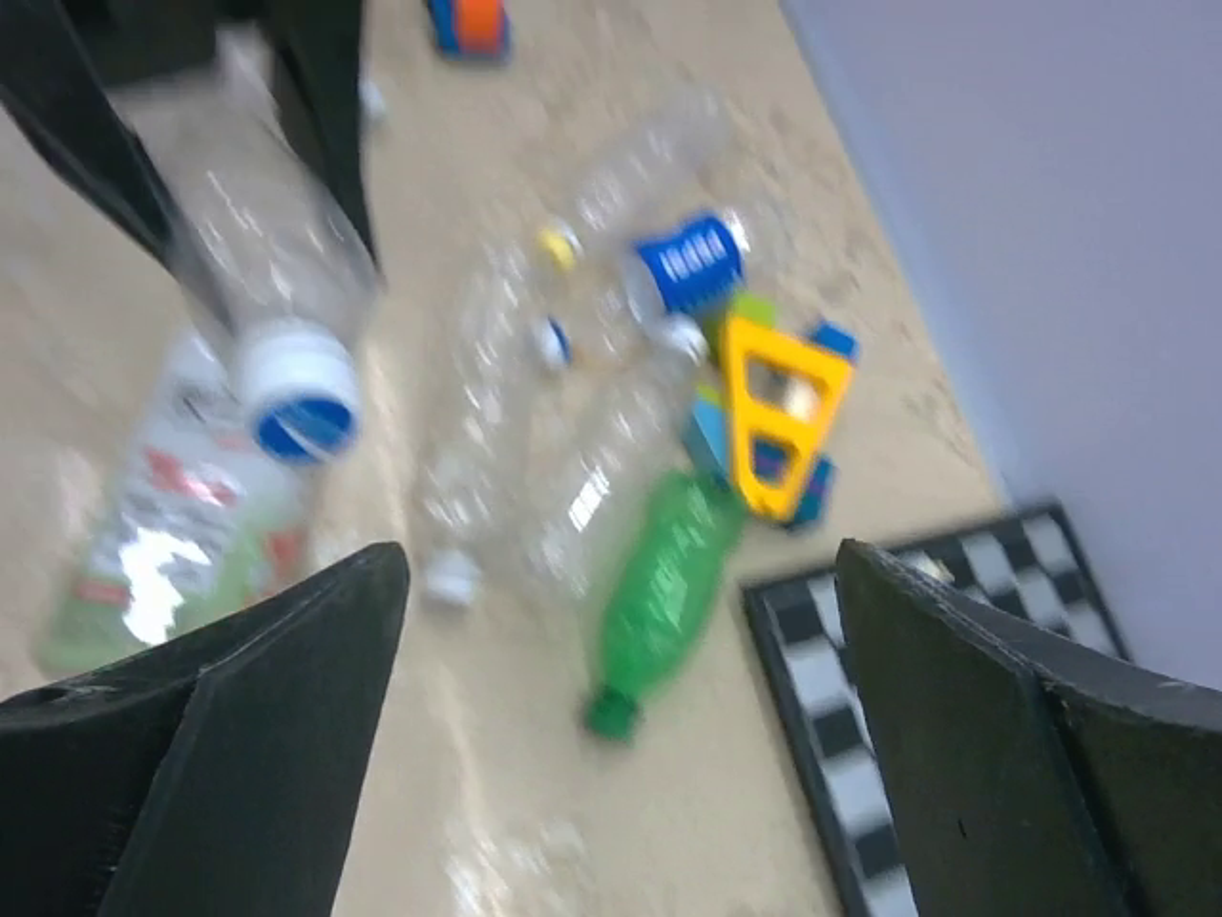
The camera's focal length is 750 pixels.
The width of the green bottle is 5 centimetres.
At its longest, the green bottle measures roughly 16 centimetres.
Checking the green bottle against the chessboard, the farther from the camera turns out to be the chessboard.
